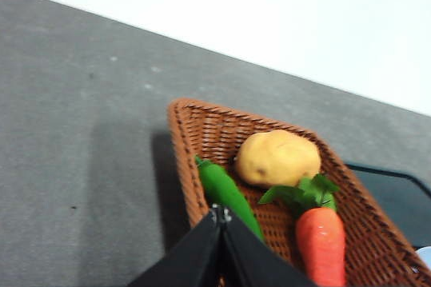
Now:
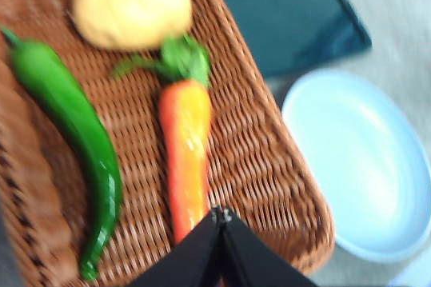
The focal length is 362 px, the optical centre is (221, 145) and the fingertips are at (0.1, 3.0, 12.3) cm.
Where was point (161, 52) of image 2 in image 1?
[299, 187]
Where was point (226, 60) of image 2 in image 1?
[352, 204]
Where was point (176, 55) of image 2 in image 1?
[311, 188]
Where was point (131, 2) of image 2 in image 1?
[283, 148]
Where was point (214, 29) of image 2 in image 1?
[339, 182]
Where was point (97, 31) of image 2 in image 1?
[254, 166]
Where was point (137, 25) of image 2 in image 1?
[284, 164]
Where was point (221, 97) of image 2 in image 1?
[349, 234]
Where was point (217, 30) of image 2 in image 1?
[341, 182]
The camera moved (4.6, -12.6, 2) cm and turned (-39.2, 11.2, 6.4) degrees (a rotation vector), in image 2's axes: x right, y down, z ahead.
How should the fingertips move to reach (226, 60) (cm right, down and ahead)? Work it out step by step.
Match in image 1: (352, 204)
Lens distortion: small
Without the rotation = (352, 204) rotated by (39.2, -11.2, -6.4) degrees = (278, -73)
Shift in y = -73 - 60 = -133 px
Pixels from centre = -73 - 145 = -218 px
Depth = (focal length * move down - pixels from centre * move ahead) / shift = (362 * (-12.6) - (-218) * 2) / (-133) = (-4561.2 - (-436)) / (-133) = -4125.2 / (-133) = 31.0 cm
Right of the camera = (x - centre x) * depth / focal length = (226 - 221) * 31.0 / 362 = 0.4 cm
Down from the camera = (y - centre y) * depth / focal length = (60 - 145) * 31.0 / 362 = -7.3 cm
From the fingertips = (right, down, depth) - fingertips = (0.4, -7.3, 31.0) - (0.1, 3.0, 12.3) = (0.3, -10.3, 18.7) cm
Between the fingers? no
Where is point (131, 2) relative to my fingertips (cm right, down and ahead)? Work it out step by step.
Match in image 1: (283, 148)
Lens distortion: small
Without the rotation = (283, 148) rotated by (39.2, -11.2, -6.4) degrees = (199, -148)
Shift in y = -148 - 2 = -150 px
Pixels from centre = -148 - 145 = -293 px
Depth = (focal length * move down - pixels from centre * move ahead) / shift = (362 * (-12.6) - (-293) * 2) / (-150) = (-4561.2 - (-586)) / (-150) = -3975.2 / (-150) = 26.5 cm
Right of the camera = (x - centre x) * depth / focal length = (131 - 221) * 26.5 / 362 = -6.6 cm
Down from the camera = (y - centre y) * depth / focal length = (2 - 145) * 26.5 / 362 = -10.5 cm
From the fingertips = (right, down, depth) - fingertips = (-6.6, -10.5, 26.5) - (0.1, 3.0, 12.3) = (-6.7, -13.5, 14.2) cm
Between the fingers? no
